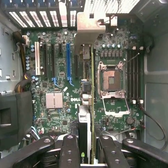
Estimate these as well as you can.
### How much deeper does the surface at 147,124 sit in the image than the surface at 17,121? (in m) Just the number.
0.124

### Which sits in front relative to the camera, the open CPU socket at 111,79 or the gpu at 85,126?
gpu

### How far would I have to move to get from the surface at 114,146 to the surface at 153,9 in a straight line? (in m) Just the number.
0.295

### Estimate the distance from the camera to the surface at 153,9. (in m) Just the number.
0.283

### How far into the scene is the surface at 95,55, counting from the camera? (in m) Just the number.
0.379

### How far is the surface at 109,8 from me, looking through this camera? (in m) Just the number.
0.314

### Quick one: the surface at 18,118 nearer the lens than the surface at 114,146?
no

### What is the direct line distance between the surface at 18,118 and the gpu at 85,126? (in m) Just the number.
0.185

